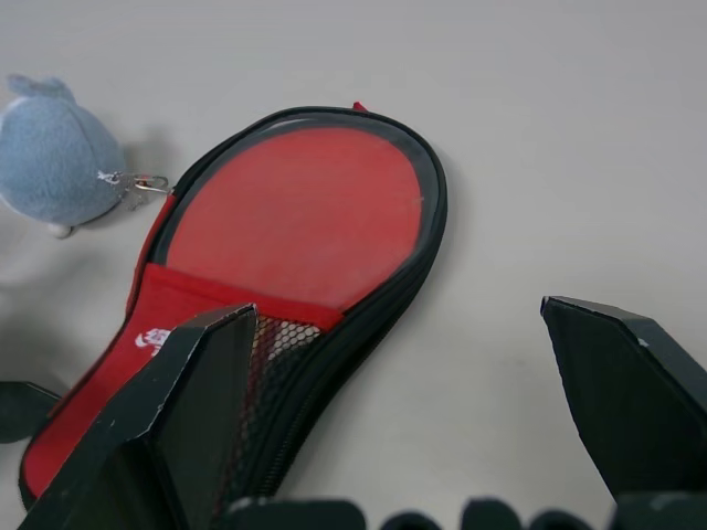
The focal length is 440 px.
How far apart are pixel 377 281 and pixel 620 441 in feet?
0.475

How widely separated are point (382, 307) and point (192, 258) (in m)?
0.117

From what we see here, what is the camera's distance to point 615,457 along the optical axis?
0.075 meters

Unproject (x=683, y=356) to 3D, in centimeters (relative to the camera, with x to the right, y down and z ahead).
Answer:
(5.2, 1.4, 6.7)

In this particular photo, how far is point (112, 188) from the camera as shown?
0.945ft

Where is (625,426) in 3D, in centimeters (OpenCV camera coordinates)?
(4.6, 2.7, 7.2)

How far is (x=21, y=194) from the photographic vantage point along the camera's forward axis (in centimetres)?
26.1

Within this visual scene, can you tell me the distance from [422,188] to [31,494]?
0.232 meters

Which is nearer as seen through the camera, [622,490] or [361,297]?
[622,490]

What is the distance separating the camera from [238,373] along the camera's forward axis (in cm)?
8.9

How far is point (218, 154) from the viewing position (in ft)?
0.971

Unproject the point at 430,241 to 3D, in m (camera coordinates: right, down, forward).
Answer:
(0.041, -0.012, 0.218)

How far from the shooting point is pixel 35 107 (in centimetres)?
26.2

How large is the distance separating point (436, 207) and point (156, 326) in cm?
15.8

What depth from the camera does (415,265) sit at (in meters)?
0.211

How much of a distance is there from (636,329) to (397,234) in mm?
160

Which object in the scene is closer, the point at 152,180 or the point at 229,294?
the point at 229,294

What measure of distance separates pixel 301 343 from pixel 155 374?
0.132 meters

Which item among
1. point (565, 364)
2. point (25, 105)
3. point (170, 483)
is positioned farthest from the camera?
point (25, 105)

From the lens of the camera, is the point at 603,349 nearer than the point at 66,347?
Yes

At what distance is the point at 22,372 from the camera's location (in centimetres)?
24.4

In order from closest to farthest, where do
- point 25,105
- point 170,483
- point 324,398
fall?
point 170,483 < point 324,398 < point 25,105

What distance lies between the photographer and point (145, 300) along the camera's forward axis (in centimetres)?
23.4
